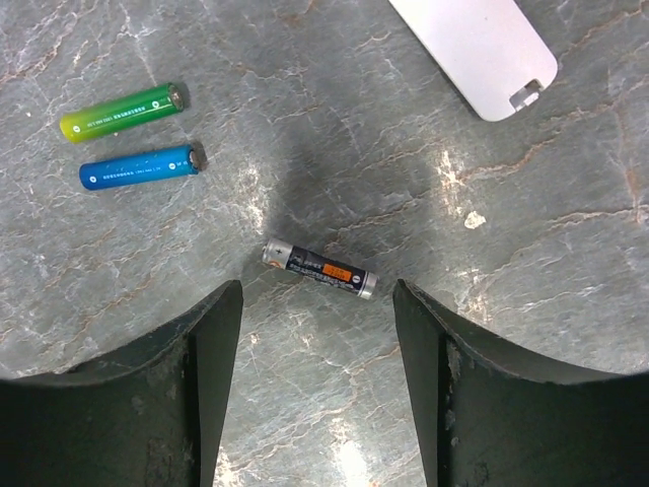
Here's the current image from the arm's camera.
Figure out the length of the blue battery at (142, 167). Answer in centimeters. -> approximately 4.6cm
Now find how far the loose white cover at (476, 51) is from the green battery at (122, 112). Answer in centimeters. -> approximately 11.8cm
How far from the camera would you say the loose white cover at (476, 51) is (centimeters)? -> approximately 12.3cm
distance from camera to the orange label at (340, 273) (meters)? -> approximately 0.146m
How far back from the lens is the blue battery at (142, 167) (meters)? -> approximately 0.138m
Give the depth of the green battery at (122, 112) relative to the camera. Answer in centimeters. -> approximately 13.4cm
